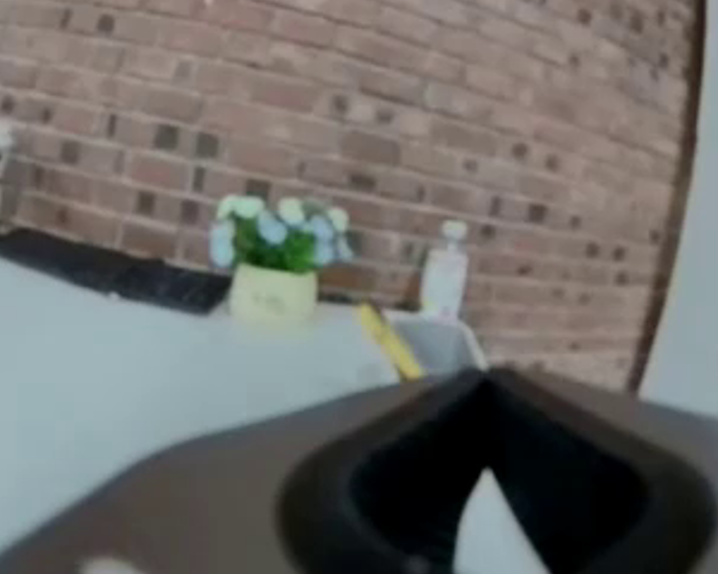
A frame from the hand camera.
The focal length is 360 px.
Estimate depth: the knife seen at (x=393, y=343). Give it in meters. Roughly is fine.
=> 0.32 meters.
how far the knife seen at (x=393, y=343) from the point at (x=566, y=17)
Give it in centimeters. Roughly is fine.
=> 73 centimeters.
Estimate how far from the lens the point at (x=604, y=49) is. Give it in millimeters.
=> 536 millimeters.
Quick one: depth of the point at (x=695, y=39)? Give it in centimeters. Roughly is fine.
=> 52 centimeters.
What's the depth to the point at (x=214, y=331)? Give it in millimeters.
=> 489 millimeters.
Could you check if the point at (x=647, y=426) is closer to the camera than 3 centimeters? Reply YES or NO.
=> NO.
